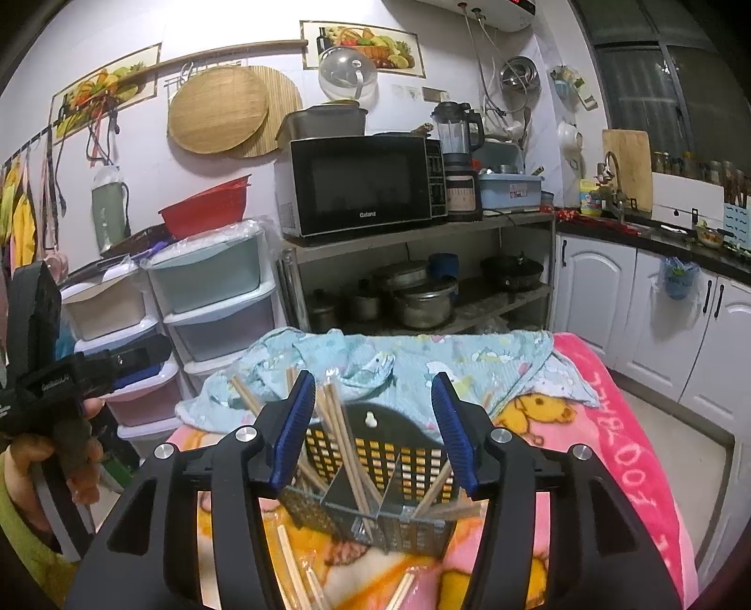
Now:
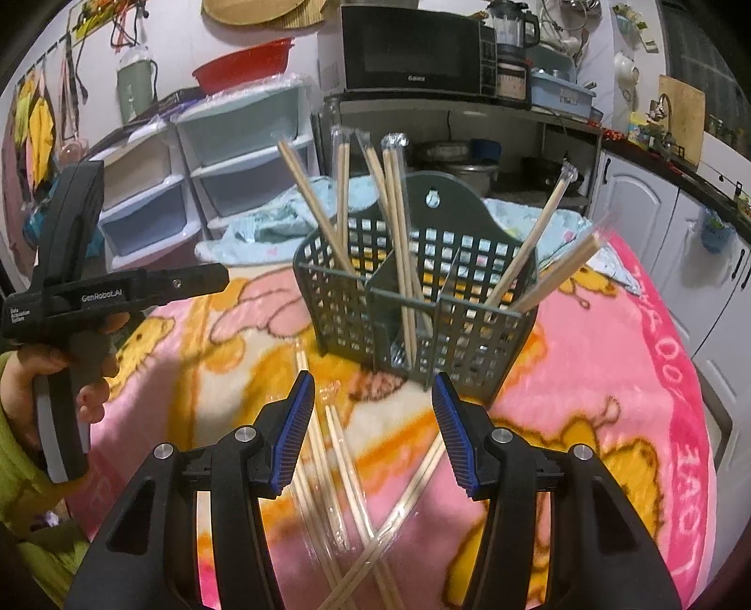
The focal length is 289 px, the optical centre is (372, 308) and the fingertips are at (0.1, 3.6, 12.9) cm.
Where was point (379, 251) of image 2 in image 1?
[335, 456]
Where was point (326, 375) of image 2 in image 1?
[304, 546]
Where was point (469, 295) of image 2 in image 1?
[415, 489]
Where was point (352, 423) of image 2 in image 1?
[329, 583]
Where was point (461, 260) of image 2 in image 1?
[403, 461]
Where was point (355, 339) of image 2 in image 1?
[322, 522]
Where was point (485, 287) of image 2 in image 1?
[427, 482]
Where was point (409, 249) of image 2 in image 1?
[356, 458]
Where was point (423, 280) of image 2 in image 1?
[374, 473]
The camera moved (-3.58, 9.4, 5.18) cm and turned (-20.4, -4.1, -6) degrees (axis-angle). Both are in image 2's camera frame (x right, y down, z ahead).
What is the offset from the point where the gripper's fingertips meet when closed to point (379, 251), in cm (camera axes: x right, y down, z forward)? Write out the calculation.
Match in image 1: (335, 456)
Lens distortion: too large to triangulate
Estimated depth: about 26.4 cm
Right of the camera = (x - centre x) * depth / focal length = (379 - 372) * 26.4 / 289 = 0.6 cm
Down from the camera = (y - centre y) * depth / focal length = (251 - 308) * 26.4 / 289 = -5.2 cm
From the fingertips = (right, down, depth) - fingertips = (0.6, -5.2, 26.4) - (0.1, 3.6, 12.9) = (0.5, -8.8, 13.5) cm
Between the fingers? no
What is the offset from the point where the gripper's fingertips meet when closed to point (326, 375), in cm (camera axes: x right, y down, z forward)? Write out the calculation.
Match in image 1: (304, 546)
Lens distortion: too large to triangulate
Estimated depth: about 26.2 cm
Right of the camera: about -4.3 cm
Down from the camera: about 6.3 cm
From the fingertips = (right, down, depth) - fingertips = (-4.3, 6.3, 26.2) - (0.1, 3.6, 12.9) = (-4.4, 2.7, 13.3) cm
Between the fingers? no
